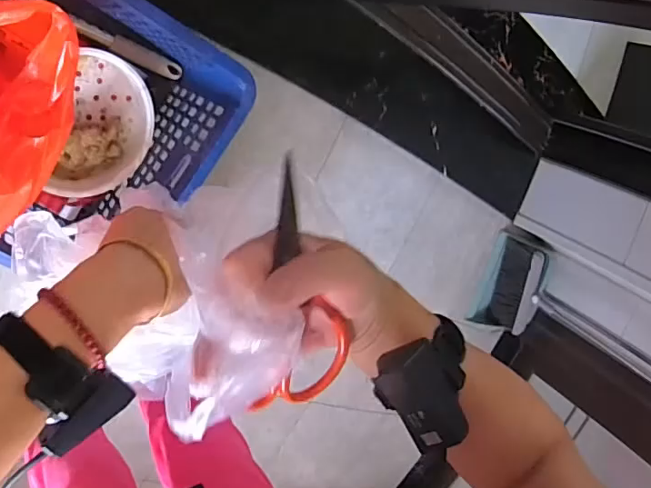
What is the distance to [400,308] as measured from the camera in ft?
1.130

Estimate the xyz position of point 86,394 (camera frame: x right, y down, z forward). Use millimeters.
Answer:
(-142, 97, 315)

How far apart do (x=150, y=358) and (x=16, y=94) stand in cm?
26.3

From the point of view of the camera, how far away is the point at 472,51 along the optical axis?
1.141 metres

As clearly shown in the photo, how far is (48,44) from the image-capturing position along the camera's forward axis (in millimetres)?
407

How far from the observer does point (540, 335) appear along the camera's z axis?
1.605m

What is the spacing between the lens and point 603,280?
1.318 m

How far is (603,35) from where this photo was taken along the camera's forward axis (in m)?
1.389

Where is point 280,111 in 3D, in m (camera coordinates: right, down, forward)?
(-0.073, -0.227, 0.952)

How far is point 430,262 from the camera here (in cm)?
133.0

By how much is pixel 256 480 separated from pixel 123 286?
14.61 inches

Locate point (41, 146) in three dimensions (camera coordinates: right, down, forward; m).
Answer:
(-0.239, -0.082, 0.427)

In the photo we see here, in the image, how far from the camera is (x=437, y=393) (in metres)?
0.312

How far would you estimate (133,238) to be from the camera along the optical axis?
352 mm
